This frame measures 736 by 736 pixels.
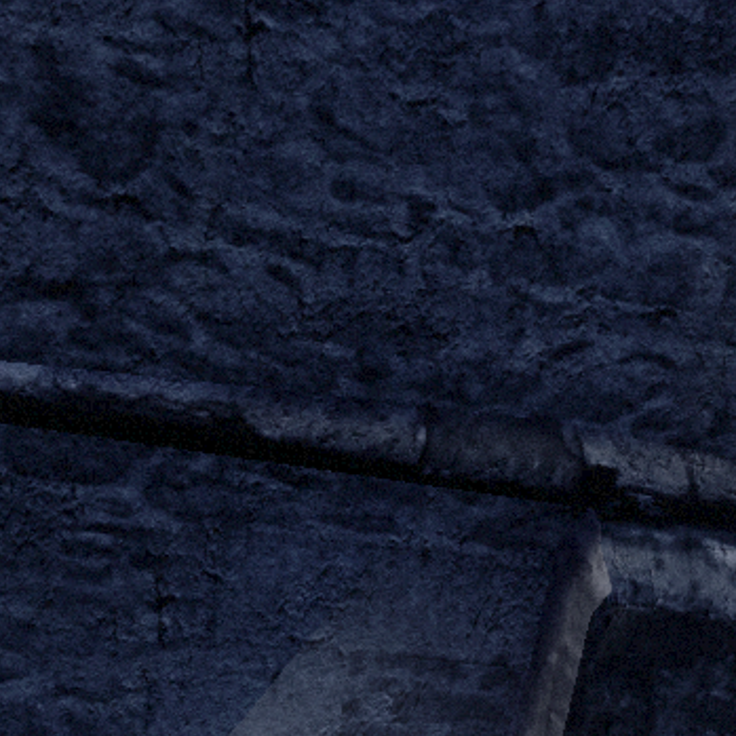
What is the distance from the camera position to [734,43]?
7.97ft

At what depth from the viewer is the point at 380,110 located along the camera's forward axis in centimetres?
225

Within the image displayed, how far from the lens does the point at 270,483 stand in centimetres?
231

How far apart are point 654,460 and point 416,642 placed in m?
1.10

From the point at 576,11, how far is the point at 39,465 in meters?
2.32

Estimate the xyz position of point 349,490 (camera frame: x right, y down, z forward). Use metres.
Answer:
(-0.07, 0.44, 2.37)

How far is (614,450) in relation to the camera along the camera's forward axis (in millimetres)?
2443

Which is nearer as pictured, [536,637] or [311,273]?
[311,273]

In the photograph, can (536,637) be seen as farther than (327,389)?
Yes

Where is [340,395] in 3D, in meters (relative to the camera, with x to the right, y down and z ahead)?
(-0.10, 0.10, 2.33)

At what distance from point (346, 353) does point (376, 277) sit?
27 centimetres

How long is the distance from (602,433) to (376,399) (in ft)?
2.80

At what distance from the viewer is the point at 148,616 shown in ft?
7.43

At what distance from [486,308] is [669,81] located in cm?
100

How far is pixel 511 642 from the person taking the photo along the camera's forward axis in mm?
2535

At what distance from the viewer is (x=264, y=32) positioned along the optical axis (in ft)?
7.09

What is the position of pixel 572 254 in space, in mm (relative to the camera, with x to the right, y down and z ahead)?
(716, -392, 2427)

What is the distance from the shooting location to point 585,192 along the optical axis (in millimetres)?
2417

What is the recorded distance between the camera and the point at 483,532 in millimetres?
2476

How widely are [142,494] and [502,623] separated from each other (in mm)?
1417

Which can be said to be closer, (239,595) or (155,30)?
(155,30)

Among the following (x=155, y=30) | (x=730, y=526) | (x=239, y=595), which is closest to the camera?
(x=155, y=30)

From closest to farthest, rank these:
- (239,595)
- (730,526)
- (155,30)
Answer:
(155,30), (239,595), (730,526)
